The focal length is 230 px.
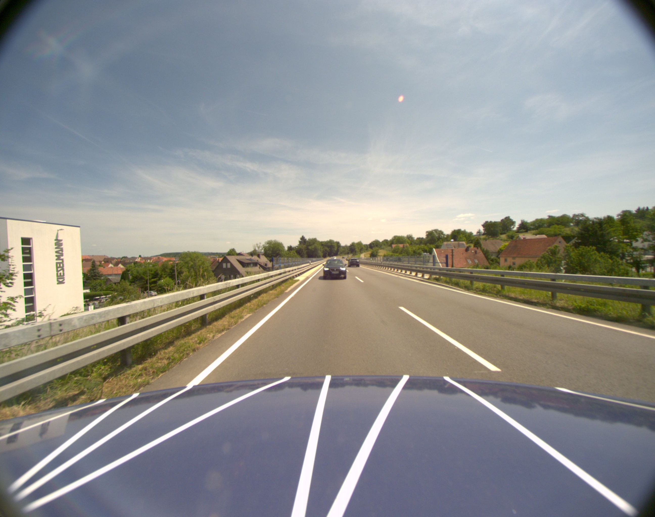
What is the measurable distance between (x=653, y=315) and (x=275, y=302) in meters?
9.99

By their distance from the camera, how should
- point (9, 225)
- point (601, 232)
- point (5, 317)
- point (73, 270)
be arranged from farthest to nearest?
1. point (601, 232)
2. point (73, 270)
3. point (9, 225)
4. point (5, 317)

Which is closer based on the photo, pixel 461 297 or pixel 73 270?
pixel 461 297

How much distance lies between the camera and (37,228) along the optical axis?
3301 cm

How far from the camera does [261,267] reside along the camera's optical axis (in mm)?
67728

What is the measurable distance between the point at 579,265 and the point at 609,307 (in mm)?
44426

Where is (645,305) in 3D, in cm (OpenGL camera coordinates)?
(673, -95, -488)

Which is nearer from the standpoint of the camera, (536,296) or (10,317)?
(10,317)

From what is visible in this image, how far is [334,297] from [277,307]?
9.33 feet

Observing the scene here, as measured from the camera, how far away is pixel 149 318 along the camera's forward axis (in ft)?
12.2

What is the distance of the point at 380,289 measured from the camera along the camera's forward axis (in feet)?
40.6

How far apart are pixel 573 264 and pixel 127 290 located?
64818 mm

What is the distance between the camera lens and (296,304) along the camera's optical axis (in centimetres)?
852

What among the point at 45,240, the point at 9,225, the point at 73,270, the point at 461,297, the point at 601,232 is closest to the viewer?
the point at 461,297

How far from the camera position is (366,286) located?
44.6ft

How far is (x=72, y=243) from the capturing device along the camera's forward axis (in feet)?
123

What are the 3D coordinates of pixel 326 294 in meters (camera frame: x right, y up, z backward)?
(-0.11, -1.55, -10.56)

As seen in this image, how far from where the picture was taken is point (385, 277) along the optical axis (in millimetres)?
19011

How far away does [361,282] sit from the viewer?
623 inches

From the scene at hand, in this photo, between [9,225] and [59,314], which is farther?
[59,314]

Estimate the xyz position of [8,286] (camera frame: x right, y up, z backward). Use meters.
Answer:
(-6.16, -0.48, -4.42)

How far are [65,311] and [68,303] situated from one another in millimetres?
1229

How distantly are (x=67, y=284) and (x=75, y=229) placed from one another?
8986 mm
